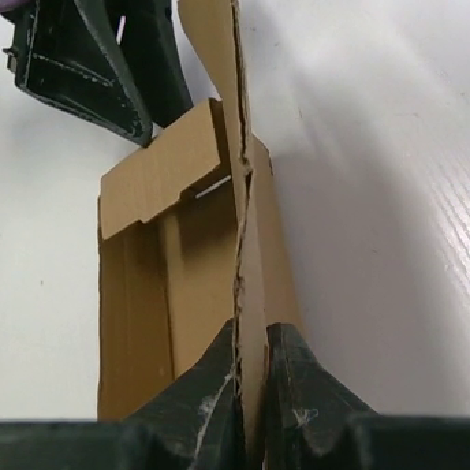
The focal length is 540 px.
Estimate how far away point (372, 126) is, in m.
0.306
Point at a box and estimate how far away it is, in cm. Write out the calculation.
Location: (193, 246)
Edges: (100, 200), (276, 200)
Size in the image = 276 - 100 = 176 px
True size ≈ 10.4 cm
Depth = focal length × true size / size in the image = 540 × 10.4 / 176 = 31.9 cm
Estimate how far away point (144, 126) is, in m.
0.303
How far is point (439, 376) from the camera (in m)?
0.246
